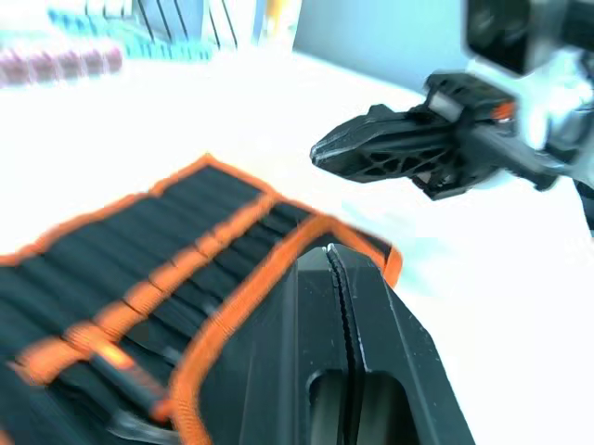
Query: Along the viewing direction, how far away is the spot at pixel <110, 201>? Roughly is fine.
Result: 0.23 meters or so.
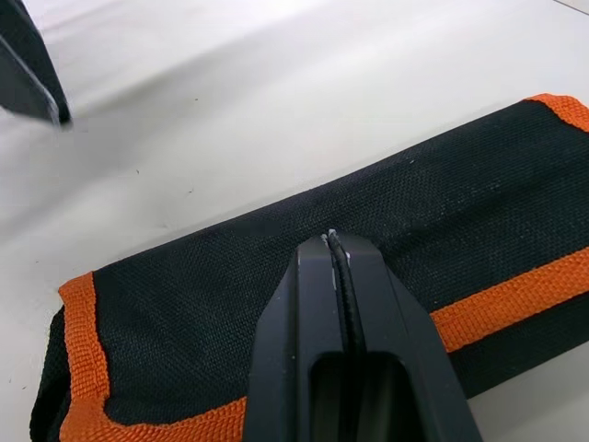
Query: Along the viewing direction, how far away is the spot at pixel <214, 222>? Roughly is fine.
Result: 0.13 meters or so.
